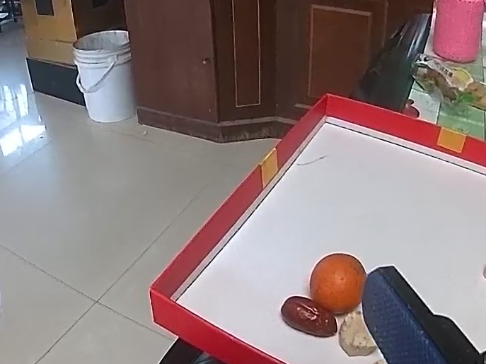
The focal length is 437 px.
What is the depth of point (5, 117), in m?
2.202
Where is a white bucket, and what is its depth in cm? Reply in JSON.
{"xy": [104, 74], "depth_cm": 192.8}
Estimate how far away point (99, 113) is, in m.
2.044
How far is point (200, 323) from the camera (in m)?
0.194
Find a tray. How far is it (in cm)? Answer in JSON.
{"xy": [227, 223], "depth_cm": 26.7}
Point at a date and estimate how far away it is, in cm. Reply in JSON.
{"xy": [307, 316], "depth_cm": 20.6}
